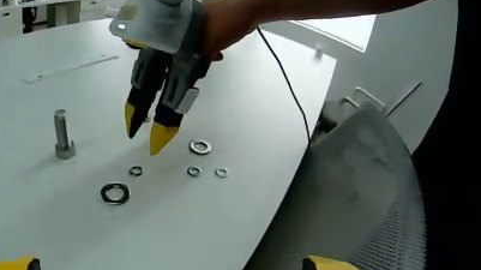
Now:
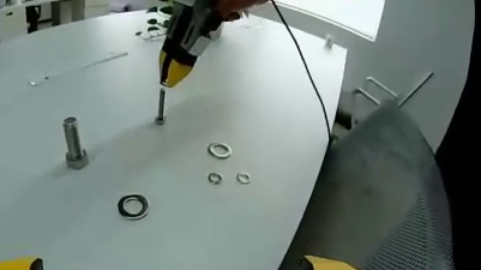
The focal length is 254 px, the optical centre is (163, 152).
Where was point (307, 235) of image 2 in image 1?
[281, 228]
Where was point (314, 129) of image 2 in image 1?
[293, 132]
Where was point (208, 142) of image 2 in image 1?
[189, 139]
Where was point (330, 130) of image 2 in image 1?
[310, 134]
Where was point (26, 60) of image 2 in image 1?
[21, 59]
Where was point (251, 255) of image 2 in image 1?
[224, 242]
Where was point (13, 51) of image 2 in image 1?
[8, 50]
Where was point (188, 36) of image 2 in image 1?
moved
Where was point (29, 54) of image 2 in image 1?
[23, 54]
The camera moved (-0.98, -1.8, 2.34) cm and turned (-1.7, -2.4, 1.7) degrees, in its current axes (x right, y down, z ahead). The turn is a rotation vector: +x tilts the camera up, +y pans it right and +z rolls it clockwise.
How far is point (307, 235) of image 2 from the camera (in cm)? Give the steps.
In image 1: (281, 228)
Lens distortion: too large to triangulate
Estimated depth ≈ 26.8 cm
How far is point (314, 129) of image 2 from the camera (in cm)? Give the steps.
In image 1: (293, 132)
Lens distortion: too large to triangulate
Estimated depth ≈ 44.9 cm
